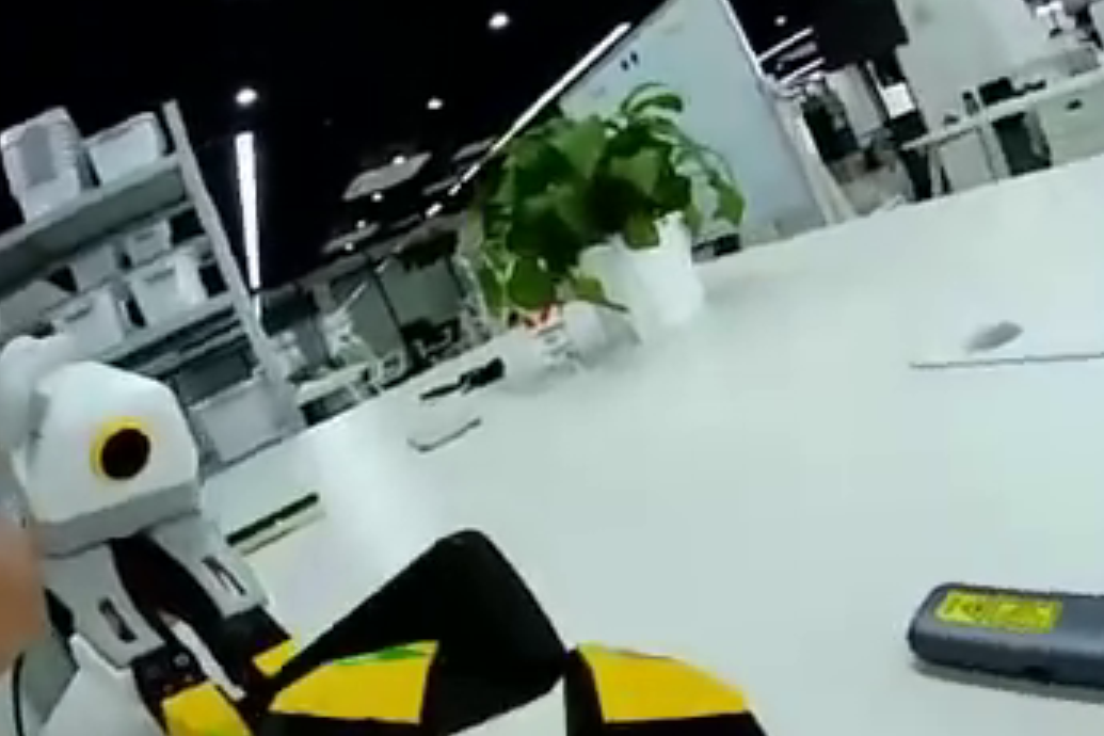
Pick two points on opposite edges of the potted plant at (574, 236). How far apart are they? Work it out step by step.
Real span ≈ 33.8 cm
Edges: (479, 272), (731, 179)
Span in pixels = √((731 − 479)² + (272 − 179)²) = 269 px
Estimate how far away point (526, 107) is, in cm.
556.5
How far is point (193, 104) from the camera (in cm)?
371.3
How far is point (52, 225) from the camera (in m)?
2.139
